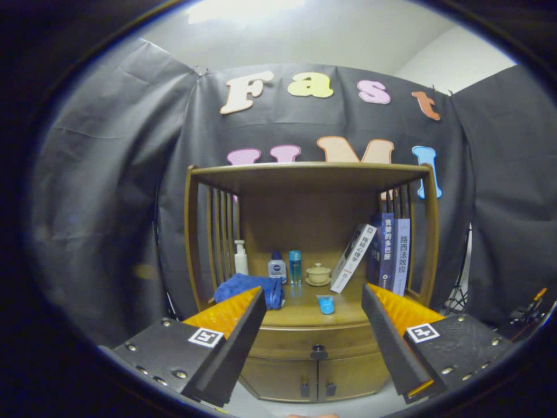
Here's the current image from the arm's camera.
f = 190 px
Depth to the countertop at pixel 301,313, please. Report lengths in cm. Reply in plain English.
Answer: The countertop at pixel 301,313 appears at a camera distance of 39 cm.
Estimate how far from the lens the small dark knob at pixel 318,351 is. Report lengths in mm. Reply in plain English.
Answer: The small dark knob at pixel 318,351 has a depth from the camera of 285 mm.
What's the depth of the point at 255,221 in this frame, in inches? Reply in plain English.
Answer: The range from the camera to the point at 255,221 is 28 in.
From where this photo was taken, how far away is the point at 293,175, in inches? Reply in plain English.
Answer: The z-distance from the camera to the point at 293,175 is 18 in.
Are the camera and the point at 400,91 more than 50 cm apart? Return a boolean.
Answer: True
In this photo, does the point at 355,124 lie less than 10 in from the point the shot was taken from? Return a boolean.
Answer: False
